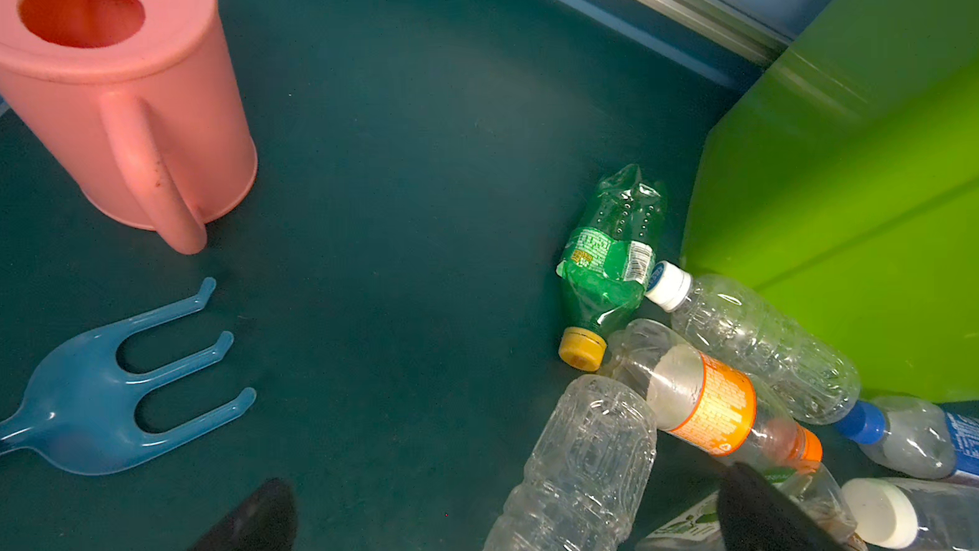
Which direction should the gripper move sideways to line up with the blue-capped bottle @ (x=938, y=445)?
Answer:
right
in the photo, which way should the gripper shift sideways to get in line with the crushed green bottle @ (x=605, y=266)?
Answer:
right
Which way, up or down in the image, would the blue-capped bottle @ (x=938, y=445) have to slide to end up at the crushed green bottle @ (x=605, y=266)?
Answer:
up
